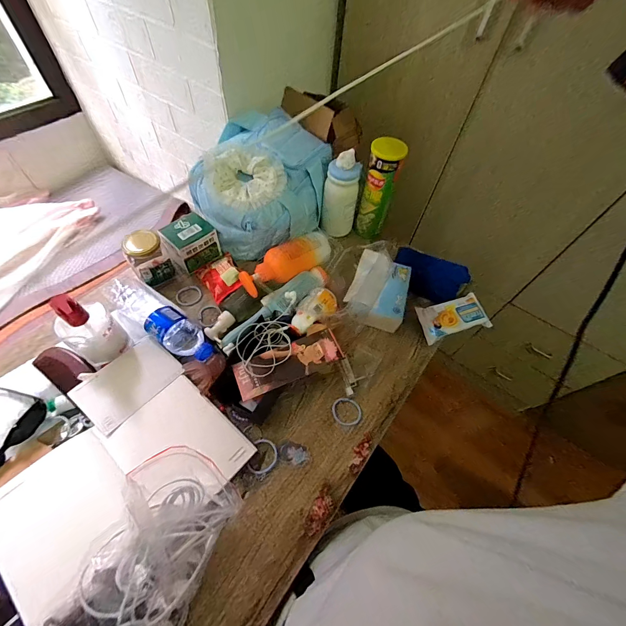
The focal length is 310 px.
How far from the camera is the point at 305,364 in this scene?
508 mm

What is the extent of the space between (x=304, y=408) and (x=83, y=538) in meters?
0.324

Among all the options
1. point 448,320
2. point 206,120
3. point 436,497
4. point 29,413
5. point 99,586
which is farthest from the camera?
point 436,497

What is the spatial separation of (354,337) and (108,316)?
41.7cm

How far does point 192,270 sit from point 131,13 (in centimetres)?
52.6

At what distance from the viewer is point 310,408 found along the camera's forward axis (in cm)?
51.4

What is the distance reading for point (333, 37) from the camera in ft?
2.539

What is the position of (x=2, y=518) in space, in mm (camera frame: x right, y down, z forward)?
(-377, 250, 371)

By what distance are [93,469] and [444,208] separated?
1.024 meters

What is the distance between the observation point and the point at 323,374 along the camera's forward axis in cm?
54.8

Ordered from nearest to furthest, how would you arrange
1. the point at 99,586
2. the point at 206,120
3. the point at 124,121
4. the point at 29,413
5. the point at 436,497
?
1. the point at 99,586
2. the point at 29,413
3. the point at 206,120
4. the point at 124,121
5. the point at 436,497

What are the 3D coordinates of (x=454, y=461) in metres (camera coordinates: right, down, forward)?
(0.539, 0.566, 1.169)

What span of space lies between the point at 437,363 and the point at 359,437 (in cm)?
93.5

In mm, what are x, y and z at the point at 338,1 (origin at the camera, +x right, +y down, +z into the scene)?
(60, -731, 717)

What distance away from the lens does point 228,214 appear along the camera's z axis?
0.561m

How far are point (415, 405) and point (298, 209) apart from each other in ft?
3.262

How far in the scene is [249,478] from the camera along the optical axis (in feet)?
1.484

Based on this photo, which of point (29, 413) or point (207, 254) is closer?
point (29, 413)

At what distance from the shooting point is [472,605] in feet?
0.600

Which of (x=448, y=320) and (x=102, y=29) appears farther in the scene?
(x=102, y=29)

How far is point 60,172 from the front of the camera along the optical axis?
3.418 ft

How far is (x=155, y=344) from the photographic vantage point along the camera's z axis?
0.530 meters

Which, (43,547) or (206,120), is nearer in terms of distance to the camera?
(43,547)
